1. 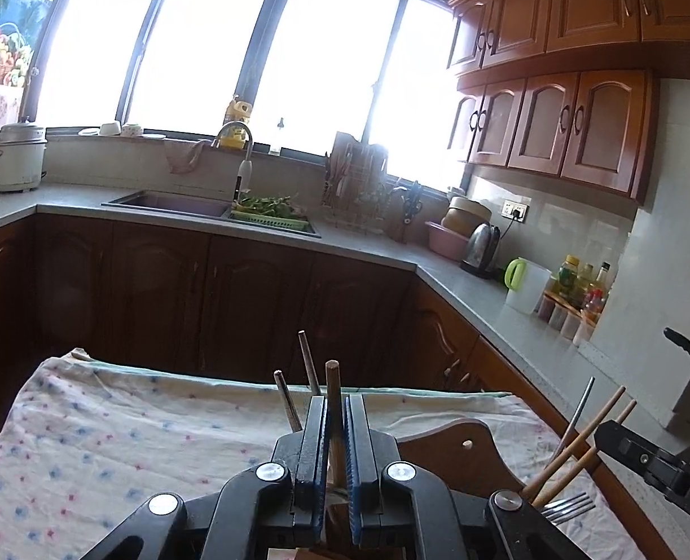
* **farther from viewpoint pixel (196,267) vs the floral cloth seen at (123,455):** Pixel (196,267)
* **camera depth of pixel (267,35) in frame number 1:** 147.1cm
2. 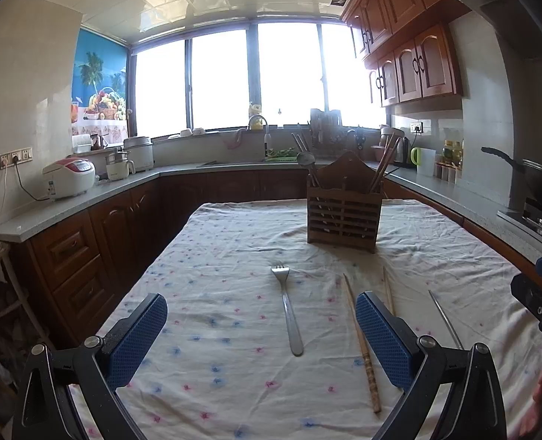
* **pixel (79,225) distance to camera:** 72.7cm
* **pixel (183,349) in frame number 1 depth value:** 116.6cm
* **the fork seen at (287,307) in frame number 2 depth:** 28.2cm
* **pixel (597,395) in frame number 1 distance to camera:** 57.0cm
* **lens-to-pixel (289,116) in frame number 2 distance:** 197.5cm
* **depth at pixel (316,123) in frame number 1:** 168.2cm
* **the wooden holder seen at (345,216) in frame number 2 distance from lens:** 42.0cm
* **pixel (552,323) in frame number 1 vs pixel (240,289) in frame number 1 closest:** Pixel (552,323) in frame number 1
